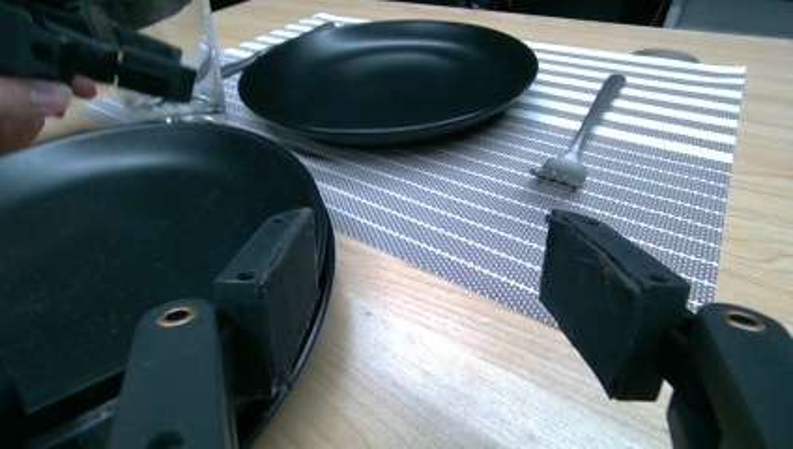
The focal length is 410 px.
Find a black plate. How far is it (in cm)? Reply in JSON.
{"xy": [378, 83], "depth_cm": 31.3}
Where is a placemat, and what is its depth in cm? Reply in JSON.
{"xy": [442, 201], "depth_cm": 21.2}
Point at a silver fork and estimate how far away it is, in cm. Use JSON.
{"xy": [563, 169], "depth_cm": 21.8}
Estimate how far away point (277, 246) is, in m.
0.079
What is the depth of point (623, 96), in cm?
28.8
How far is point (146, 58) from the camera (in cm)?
22.9
